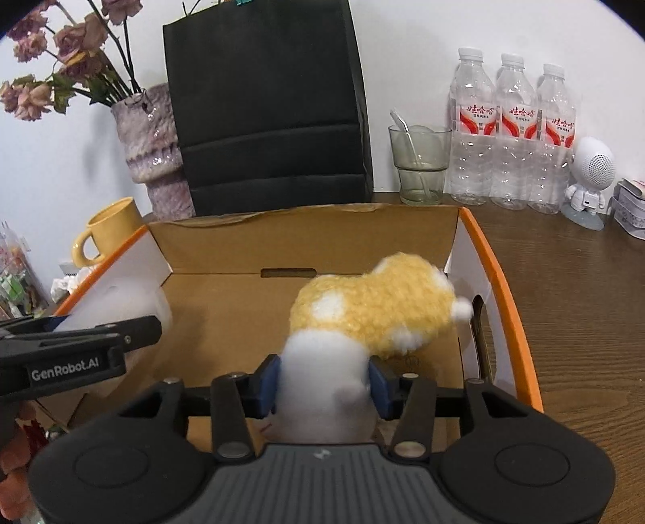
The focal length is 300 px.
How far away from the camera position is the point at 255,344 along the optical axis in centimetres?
23.7

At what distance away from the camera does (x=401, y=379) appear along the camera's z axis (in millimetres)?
97

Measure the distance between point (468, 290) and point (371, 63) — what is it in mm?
350

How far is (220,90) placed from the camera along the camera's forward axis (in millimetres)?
302

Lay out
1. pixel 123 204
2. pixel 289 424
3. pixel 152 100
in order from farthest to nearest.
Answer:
pixel 123 204, pixel 152 100, pixel 289 424

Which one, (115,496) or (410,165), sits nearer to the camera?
(115,496)

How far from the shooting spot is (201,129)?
338mm

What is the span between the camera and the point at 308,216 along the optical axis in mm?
258

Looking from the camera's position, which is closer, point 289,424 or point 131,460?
point 131,460

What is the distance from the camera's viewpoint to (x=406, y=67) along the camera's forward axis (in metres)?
0.324

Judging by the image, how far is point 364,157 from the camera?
32.7cm

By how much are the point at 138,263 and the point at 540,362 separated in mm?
391

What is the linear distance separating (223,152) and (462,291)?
1.097 feet

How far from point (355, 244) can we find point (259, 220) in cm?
9.2

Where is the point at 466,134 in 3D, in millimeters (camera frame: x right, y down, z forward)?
(185, -203, 320)

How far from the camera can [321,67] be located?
0.854 ft

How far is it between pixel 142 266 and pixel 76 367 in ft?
0.741

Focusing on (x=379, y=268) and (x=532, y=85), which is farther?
(x=532, y=85)

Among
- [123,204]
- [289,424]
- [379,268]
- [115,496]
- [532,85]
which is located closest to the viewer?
[115,496]

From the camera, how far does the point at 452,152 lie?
0.347 m

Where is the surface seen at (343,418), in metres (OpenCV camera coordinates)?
(0.008, 0.051, 0.111)

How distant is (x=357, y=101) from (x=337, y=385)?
29.2 cm

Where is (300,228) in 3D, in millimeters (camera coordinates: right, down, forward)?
(-21, -56, 267)
